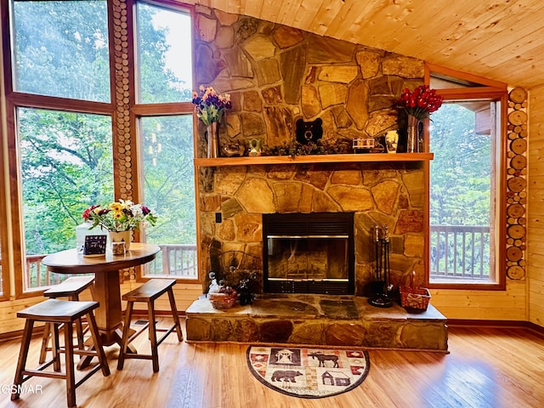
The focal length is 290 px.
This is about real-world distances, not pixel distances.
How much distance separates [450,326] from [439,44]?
278cm

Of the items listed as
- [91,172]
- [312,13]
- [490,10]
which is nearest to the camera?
[490,10]

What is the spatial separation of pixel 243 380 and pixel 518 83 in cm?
370

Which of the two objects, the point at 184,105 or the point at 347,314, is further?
the point at 184,105

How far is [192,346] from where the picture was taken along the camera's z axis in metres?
2.70

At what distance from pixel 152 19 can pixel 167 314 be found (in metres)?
3.43

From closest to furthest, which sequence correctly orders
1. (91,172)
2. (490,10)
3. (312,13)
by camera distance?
(490,10)
(312,13)
(91,172)

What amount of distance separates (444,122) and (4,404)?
174 inches

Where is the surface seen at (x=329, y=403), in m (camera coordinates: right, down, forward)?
(0.38, 1.33, 1.95)

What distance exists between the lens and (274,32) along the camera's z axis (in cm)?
315

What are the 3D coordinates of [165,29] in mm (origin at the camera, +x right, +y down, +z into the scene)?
(-1248, -2043, 3418)

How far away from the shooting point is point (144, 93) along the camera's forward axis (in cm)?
343

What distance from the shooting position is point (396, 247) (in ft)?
10.1

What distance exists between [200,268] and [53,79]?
2.58m

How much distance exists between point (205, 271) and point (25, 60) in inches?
114

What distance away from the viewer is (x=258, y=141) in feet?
10.1

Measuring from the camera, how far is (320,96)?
10.2 feet

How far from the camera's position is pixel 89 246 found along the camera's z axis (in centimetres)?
233

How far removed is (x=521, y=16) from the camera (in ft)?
6.88

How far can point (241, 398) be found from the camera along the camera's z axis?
2.00m

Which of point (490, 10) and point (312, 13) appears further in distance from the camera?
point (312, 13)

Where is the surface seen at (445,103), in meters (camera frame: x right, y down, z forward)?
(1.83, -1.06, 3.08)

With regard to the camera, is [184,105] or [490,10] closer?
[490,10]
